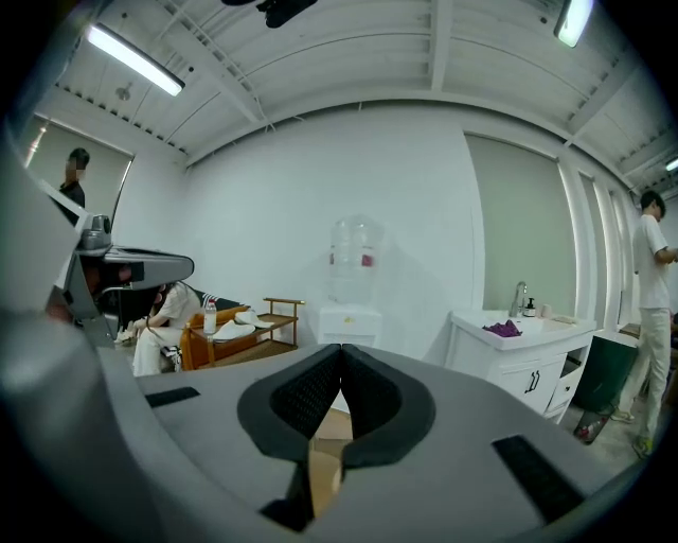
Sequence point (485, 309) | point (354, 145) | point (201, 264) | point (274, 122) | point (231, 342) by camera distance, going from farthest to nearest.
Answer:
point (201, 264) → point (274, 122) → point (354, 145) → point (485, 309) → point (231, 342)

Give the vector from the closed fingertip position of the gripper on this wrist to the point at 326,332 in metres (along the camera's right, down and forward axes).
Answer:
(-0.068, 0.270, 0.628)

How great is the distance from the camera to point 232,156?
178.4 cm

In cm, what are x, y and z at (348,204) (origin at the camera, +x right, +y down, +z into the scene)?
(4.6, -49.4, 123.7)

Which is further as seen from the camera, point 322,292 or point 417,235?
point 322,292

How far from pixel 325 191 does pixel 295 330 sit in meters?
1.174

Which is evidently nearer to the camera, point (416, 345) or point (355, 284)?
point (355, 284)

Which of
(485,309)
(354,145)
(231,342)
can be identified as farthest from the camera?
(354,145)

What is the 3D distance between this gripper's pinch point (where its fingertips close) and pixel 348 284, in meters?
0.698

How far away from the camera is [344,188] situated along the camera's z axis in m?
1.256

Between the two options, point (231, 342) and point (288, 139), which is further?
point (288, 139)

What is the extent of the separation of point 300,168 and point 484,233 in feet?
5.612

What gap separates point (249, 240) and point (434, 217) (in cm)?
169.2

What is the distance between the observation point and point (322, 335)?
73.8 centimetres

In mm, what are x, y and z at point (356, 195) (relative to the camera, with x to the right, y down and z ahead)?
(114, -563, 1223)

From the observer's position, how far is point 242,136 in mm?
1681

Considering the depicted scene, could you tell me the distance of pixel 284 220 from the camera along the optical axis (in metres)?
1.392

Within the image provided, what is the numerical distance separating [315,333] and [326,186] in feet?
4.097

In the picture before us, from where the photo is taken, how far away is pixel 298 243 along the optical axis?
133.2 centimetres

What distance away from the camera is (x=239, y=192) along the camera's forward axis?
63.98 inches

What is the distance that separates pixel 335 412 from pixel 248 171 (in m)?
2.361

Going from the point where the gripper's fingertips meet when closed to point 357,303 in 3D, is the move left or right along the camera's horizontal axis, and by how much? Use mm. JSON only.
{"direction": "right", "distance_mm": 87}

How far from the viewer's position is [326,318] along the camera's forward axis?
2.426ft

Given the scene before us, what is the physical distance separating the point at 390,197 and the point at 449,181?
50.1cm

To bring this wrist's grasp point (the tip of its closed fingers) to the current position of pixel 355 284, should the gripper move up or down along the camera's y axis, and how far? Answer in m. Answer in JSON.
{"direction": "down", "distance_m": 0.043}

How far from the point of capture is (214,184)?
1838mm

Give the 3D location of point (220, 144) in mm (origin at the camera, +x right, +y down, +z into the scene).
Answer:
(-1822, -1814, 1704)
